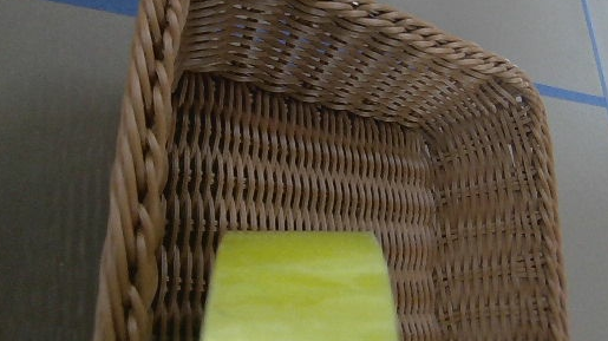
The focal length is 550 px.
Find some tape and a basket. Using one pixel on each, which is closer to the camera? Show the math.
Tape: pixel (301, 306), depth ≈ 16.7 cm
Basket: pixel (270, 33), depth ≈ 24.5 cm
Depths: 16.7 < 24.5
Answer: tape
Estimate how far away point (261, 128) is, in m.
0.267
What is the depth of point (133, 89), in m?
0.174
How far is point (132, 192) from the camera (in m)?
0.165
